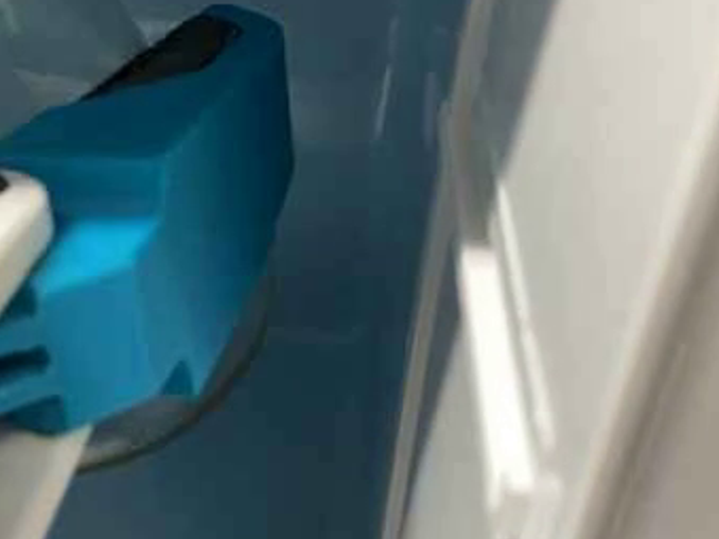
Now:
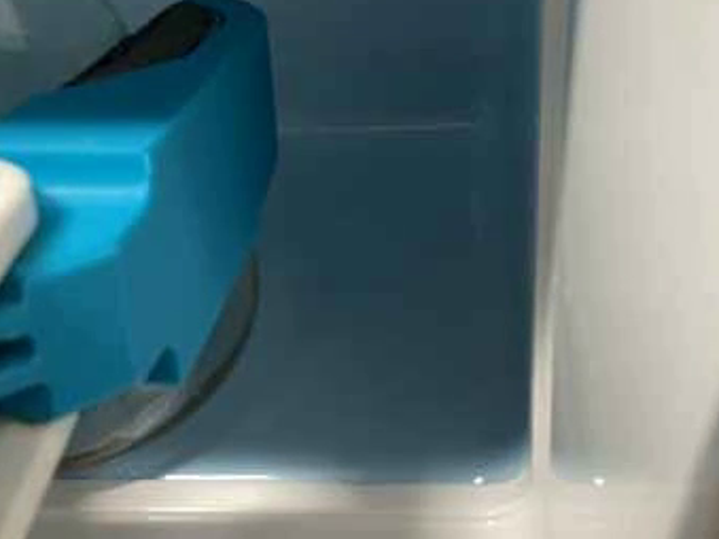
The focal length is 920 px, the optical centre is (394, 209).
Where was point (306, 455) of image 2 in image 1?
out of view
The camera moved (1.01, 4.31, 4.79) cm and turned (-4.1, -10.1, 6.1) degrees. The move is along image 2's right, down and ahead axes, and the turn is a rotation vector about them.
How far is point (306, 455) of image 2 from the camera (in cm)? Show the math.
Same point in image 1: out of view, so can't triangulate
Depth by eye ≈ 18.2 cm
